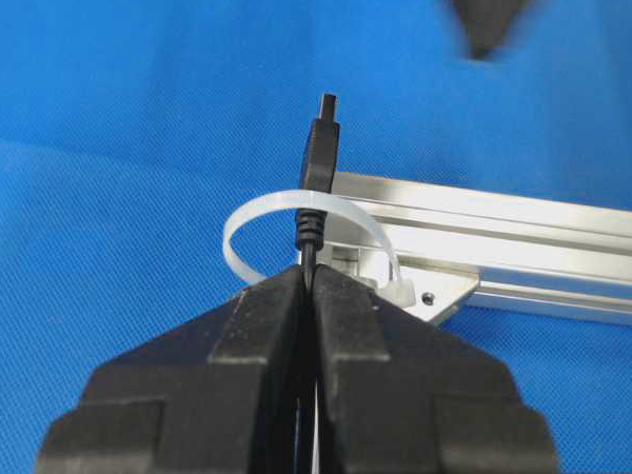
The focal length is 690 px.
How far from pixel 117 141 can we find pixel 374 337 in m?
0.180

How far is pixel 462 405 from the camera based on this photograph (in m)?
0.080

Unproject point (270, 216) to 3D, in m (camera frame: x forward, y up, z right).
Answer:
(0.245, 0.007, -0.016)

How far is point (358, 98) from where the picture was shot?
281 millimetres

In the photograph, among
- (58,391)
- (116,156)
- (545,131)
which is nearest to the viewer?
(58,391)

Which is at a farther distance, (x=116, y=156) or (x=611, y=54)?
(x=611, y=54)

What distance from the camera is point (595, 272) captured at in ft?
0.699

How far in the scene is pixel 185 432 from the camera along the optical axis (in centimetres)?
7.8

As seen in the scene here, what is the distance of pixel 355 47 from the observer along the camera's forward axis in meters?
0.296

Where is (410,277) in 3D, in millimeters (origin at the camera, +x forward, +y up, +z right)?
(209, -12, 29)

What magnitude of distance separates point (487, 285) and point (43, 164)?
160mm

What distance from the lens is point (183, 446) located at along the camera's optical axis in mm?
77

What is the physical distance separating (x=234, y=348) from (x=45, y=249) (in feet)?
0.493

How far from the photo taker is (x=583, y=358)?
0.751ft

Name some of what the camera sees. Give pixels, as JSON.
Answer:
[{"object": "wire", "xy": [311, 250]}]

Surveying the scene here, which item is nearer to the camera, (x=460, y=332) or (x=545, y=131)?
(x=460, y=332)

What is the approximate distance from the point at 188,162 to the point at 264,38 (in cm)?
7.5

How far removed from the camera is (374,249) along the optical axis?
0.682ft
